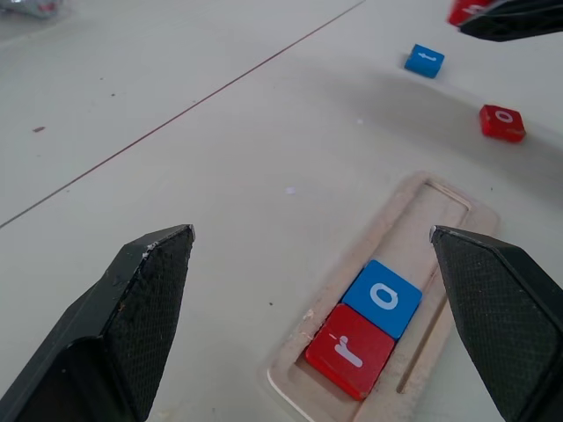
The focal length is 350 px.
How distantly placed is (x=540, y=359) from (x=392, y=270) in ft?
0.43

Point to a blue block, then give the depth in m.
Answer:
(425,59), 0.314 m

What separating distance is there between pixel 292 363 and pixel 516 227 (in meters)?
0.17

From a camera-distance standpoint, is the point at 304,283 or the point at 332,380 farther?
the point at 304,283

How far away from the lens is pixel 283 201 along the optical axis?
0.21 m

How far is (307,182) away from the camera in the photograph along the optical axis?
0.23m

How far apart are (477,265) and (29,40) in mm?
347

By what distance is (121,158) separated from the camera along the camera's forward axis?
0.22 m

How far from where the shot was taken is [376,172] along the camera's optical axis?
23.8cm

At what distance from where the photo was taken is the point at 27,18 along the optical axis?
11.47 inches

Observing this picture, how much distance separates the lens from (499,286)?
7.2 centimetres

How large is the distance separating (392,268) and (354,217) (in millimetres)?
39

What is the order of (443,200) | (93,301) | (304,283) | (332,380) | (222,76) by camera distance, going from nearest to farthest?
(93,301) → (332,380) → (304,283) → (443,200) → (222,76)

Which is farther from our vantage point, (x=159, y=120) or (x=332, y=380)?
(x=159, y=120)

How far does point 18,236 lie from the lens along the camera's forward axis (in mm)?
176

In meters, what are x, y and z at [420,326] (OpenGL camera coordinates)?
(0.069, -0.056, -0.170)

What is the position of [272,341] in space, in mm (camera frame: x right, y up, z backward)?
(-4, -60, -162)

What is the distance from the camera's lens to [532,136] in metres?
0.28
